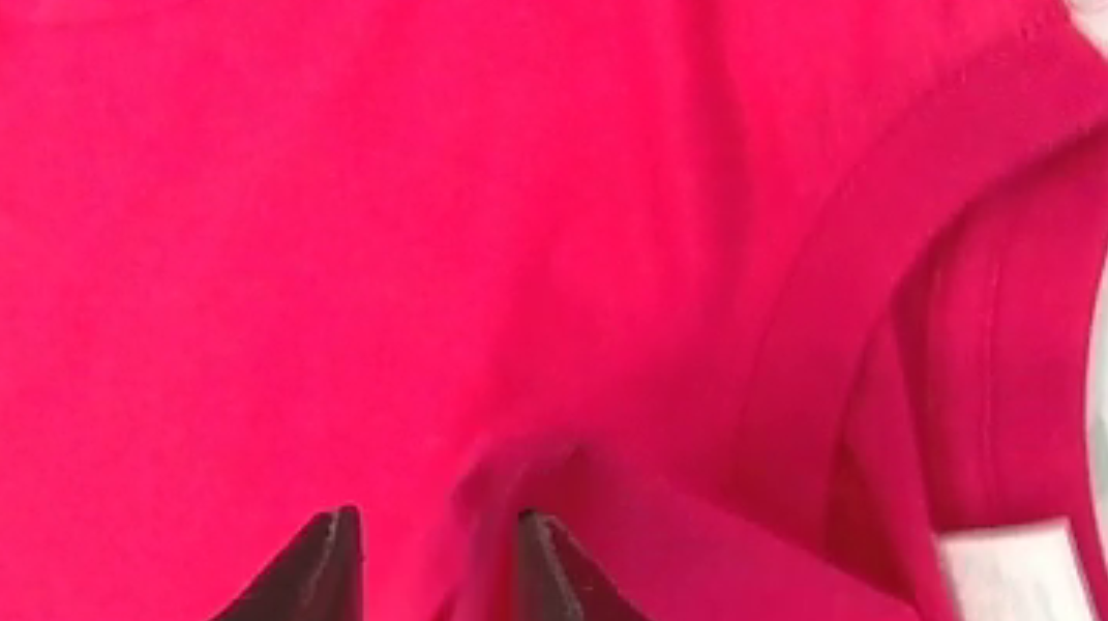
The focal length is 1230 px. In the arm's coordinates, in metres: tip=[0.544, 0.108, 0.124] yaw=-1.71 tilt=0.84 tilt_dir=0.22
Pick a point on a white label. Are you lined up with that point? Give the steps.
White label: at (1016, 579)
Spot straight below the gripper: (618, 441)
Offset right in the image: about 0.070 m
Offset up in the image: about -0.019 m
Image right, in the arm's axes = (cos(yaw), sin(yaw)) = (cos(-1.71), sin(-1.71)) = (-0.139, -0.990)
Image up, in the arm's axes = (-sin(yaw), cos(yaw)) = (0.990, -0.139)
Move = offset right * image right + offset up * image up = 0.070 * (-0.139, -0.990) + (-0.019) * (0.990, -0.139) = (-0.029, -0.067) m
New position = tip + move = (0.544, 0.108) + (-0.029, -0.067) = (0.515, 0.041) m
Length of the move = sqrt((-0.029)^2 + (-0.067)^2) = 0.073 m
Lined up (within 0.02 m)? 0.073 >= 0.02, so no
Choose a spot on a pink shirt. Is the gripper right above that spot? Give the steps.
Pink shirt: at (408, 79)
Spot straight below the gripper: (618, 441)
Offset right in the image: about -0.047 m
Offset up in the image: about 0.072 m
Image right, in the arm's axes = (cos(yaw), sin(yaw)) = (cos(-1.71), sin(-1.71)) = (-0.139, -0.990)
Image up, in the arm's axes = (-sin(yaw), cos(yaw)) = (0.990, -0.139)
Move = offset right * image right + offset up * image up = -0.047 * (-0.139, -0.990) + 0.072 * (0.990, -0.139) = (0.078, 0.037) m
New position = tip + move = (0.544, 0.108) + (0.078, 0.037) = (0.622, 0.145) m
Length of the move = sqrt(0.078^2 + 0.037^2) = 0.086 m
Lined up (within 0.02 m)? 0.086 >= 0.02, so no
